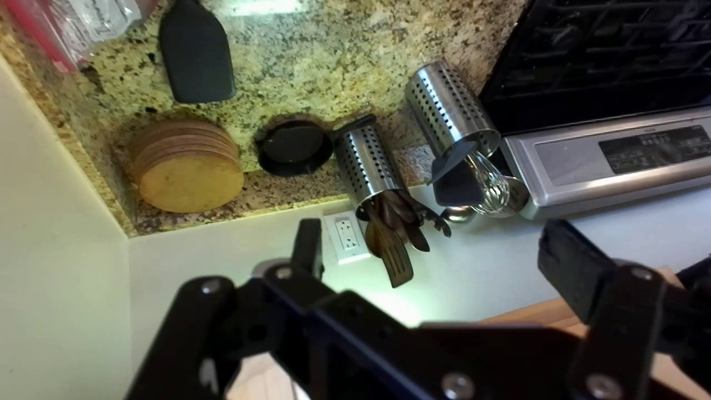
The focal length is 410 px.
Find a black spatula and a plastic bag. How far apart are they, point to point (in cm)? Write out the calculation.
Black spatula: pixel (191, 35), depth: about 57.9 cm
Plastic bag: pixel (68, 24), depth: about 44.7 cm
Offset across the image: about 9.1 cm
Depth offset = 57.9 - 44.7 = 13.2 cm
Total distance = sqrt(offset across the image^2 + depth offset^2) = sqrt(9.1^2 + 13.2^2) = 16.0 cm
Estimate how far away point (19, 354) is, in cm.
37.2
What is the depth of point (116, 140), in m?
0.70
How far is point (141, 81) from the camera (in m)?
0.63
